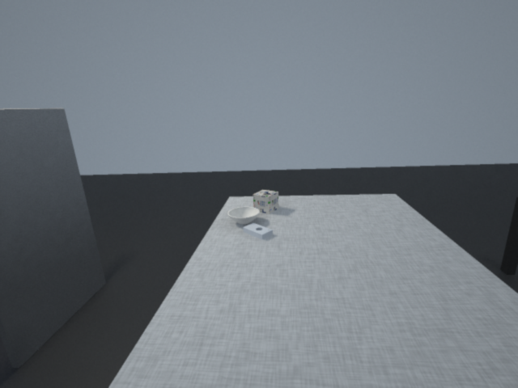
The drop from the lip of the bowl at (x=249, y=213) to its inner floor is 30 millimetres.
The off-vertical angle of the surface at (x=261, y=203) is 0°.
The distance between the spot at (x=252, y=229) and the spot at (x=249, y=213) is 144 millimetres.
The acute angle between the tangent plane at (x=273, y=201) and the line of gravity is 0°.
